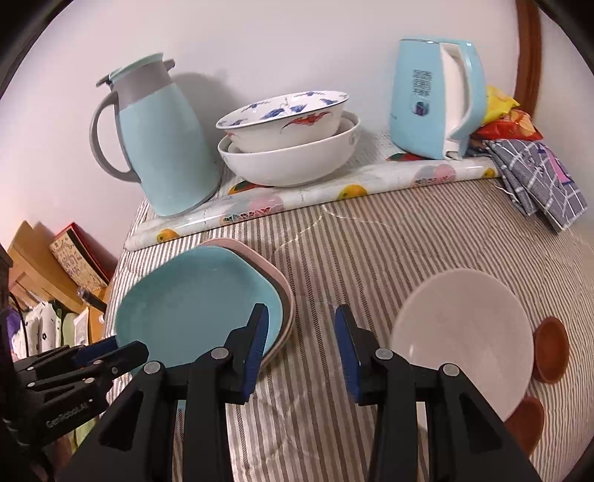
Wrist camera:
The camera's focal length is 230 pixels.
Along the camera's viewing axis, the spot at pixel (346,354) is 9 cm out.
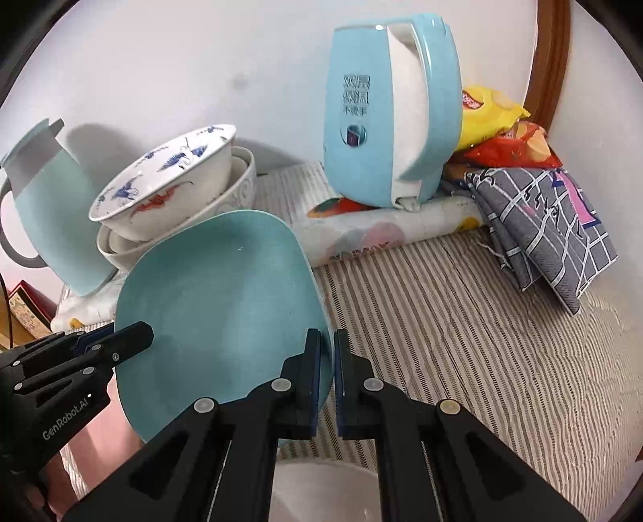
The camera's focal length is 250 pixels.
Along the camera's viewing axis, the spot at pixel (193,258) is 16 cm out.
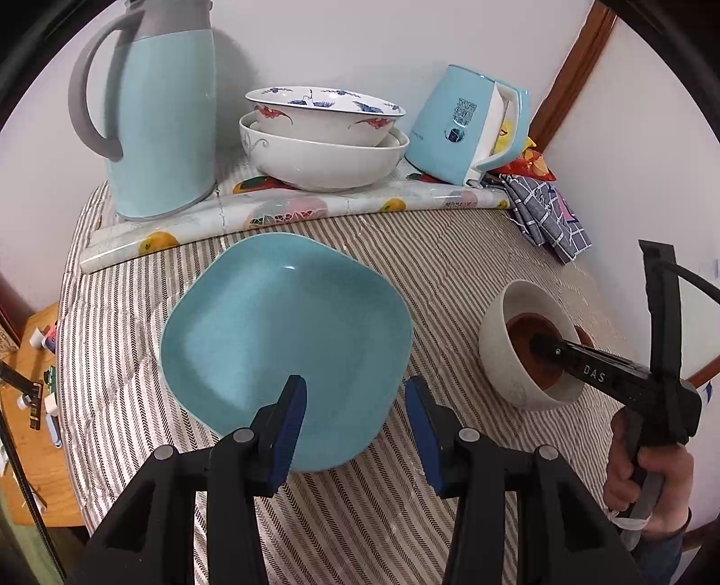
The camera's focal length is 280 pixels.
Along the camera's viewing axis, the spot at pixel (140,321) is 17 cm out.
